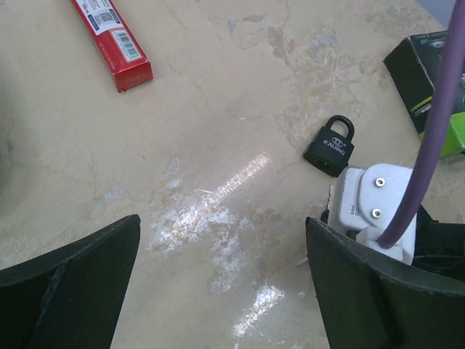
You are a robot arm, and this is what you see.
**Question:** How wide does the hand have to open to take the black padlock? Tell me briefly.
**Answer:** Approximately 5.2 centimeters.

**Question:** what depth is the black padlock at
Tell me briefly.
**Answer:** 36.7 centimeters.

